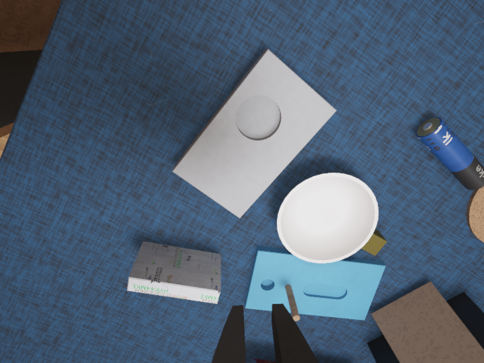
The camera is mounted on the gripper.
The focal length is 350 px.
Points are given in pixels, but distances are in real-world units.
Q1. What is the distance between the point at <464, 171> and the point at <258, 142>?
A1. 168 millimeters

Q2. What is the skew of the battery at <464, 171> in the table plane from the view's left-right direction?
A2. 42°

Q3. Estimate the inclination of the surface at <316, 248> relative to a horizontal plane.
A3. 52°

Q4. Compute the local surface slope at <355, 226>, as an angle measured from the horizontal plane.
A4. 48°

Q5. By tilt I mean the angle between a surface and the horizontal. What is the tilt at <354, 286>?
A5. 0°

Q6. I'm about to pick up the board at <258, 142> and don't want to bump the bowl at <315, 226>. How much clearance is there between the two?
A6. 16 millimeters

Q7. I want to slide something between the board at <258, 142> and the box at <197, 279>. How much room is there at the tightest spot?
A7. 48 millimeters

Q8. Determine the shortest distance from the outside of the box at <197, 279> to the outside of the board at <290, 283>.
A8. 32 millimeters

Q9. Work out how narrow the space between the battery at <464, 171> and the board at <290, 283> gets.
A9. 97 millimeters

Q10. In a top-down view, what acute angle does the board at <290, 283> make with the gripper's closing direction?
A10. 11°

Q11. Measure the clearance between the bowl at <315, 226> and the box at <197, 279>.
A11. 58 millimeters

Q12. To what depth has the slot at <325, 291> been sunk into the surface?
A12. 3 millimeters

